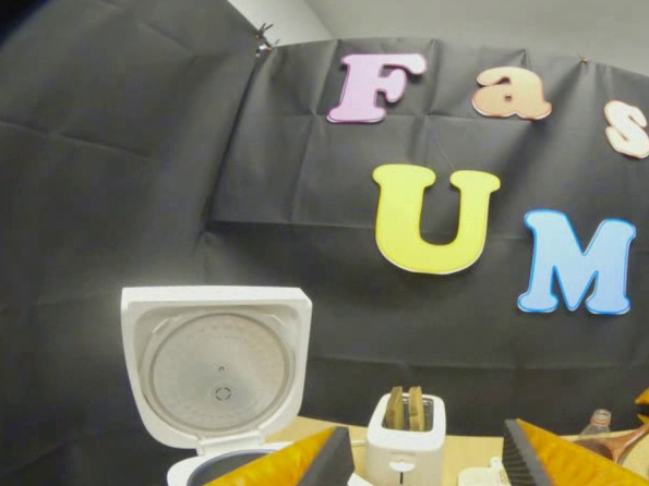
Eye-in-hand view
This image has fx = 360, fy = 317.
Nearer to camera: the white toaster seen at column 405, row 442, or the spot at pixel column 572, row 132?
Pretty sure it's the white toaster seen at column 405, row 442.

